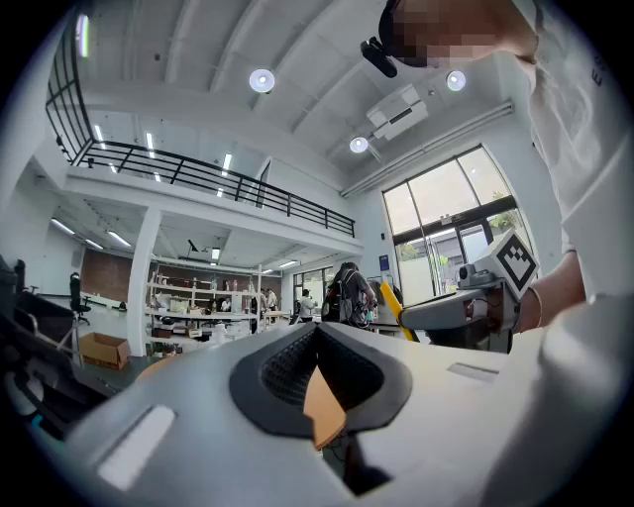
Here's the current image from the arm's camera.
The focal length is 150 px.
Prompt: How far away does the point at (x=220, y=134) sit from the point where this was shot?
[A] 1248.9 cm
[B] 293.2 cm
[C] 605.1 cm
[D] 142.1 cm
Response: B

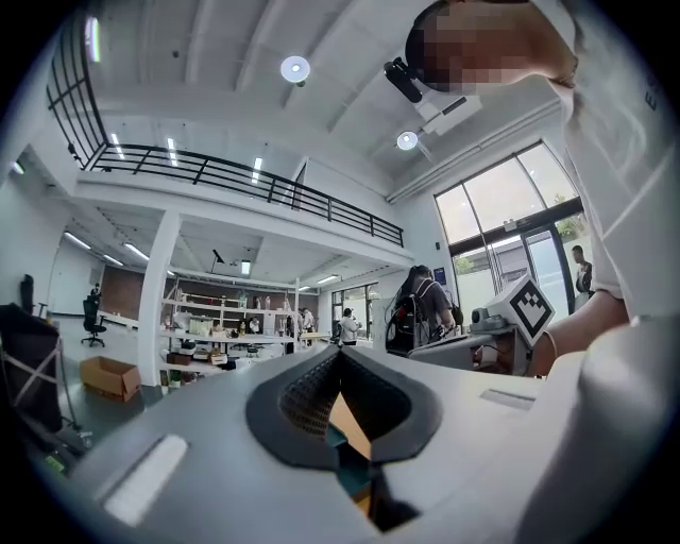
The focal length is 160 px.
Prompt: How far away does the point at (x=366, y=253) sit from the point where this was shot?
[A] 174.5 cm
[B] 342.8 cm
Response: B

